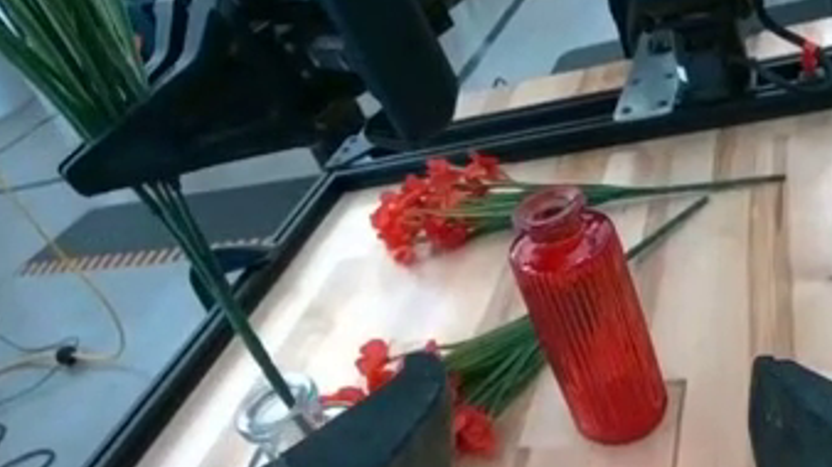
With the least rotation, the arm should get the red vase off the edge of the image. Should the camera yaw right or left?
Left

If this photo were printed across a two-page spread, which page would the red vase be on, right or left?
Right

